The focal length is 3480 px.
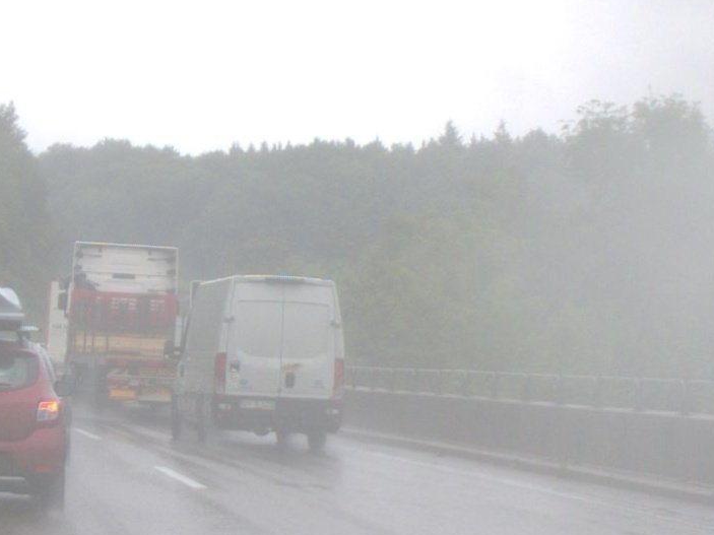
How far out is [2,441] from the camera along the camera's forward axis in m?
28.8

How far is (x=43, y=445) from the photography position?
29.0m

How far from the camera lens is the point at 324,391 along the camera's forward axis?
50.9m

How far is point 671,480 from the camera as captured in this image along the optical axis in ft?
125

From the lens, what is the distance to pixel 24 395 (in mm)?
28901

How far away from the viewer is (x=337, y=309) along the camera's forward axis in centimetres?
5105

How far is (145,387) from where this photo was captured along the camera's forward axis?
68.9 m
